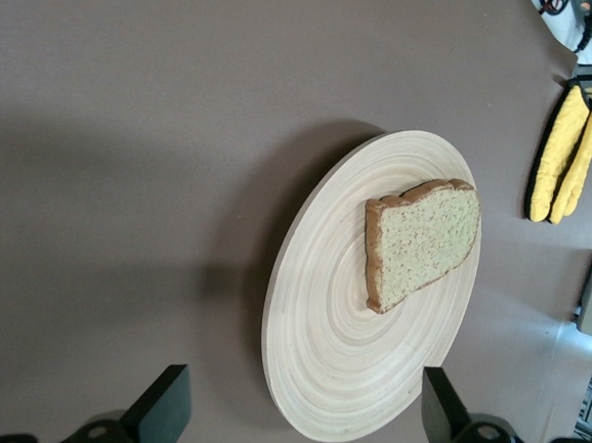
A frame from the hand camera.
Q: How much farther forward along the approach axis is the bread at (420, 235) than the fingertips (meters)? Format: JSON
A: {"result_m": 0.230}
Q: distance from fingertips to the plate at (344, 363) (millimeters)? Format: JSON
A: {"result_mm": 234}
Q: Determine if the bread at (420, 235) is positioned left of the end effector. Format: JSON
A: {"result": false}
